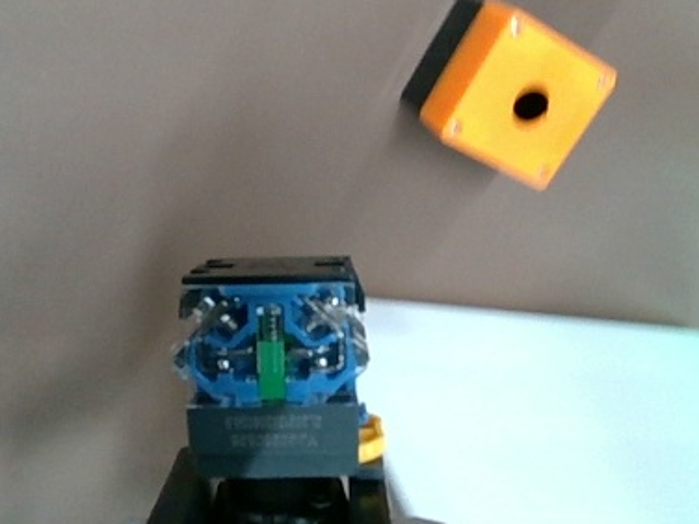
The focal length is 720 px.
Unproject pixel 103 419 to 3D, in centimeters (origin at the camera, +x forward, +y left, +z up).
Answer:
(48.1, 16.5, -10.5)

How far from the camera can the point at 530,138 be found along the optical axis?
392mm

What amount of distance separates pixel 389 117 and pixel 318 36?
0.07m

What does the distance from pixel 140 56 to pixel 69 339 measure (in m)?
0.18

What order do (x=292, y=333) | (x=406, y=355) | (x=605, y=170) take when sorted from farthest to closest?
(x=605, y=170) → (x=406, y=355) → (x=292, y=333)

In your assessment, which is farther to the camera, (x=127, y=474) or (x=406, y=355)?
(x=127, y=474)

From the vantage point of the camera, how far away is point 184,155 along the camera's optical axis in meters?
0.40

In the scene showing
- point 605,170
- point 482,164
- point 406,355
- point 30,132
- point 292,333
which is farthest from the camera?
point 605,170

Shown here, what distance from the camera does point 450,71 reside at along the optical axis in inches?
15.33

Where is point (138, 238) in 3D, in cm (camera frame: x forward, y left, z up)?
(42.2, 12.5, 1.4)

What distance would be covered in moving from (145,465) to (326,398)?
418 mm

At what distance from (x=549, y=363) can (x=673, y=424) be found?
0.08 metres

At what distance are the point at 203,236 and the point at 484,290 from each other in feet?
0.68

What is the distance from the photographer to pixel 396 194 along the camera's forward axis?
458 mm

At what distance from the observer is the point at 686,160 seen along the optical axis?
1.685 ft

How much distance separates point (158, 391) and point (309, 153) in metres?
0.19

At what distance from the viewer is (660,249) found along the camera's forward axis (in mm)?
551

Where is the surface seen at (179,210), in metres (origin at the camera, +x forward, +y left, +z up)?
(0.420, 0.100, 0.030)

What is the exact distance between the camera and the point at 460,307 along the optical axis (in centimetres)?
51.6

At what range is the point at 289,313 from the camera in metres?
0.14

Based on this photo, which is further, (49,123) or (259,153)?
(259,153)

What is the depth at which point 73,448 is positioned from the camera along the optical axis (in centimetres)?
48.6

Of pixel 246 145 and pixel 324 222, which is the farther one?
pixel 324 222
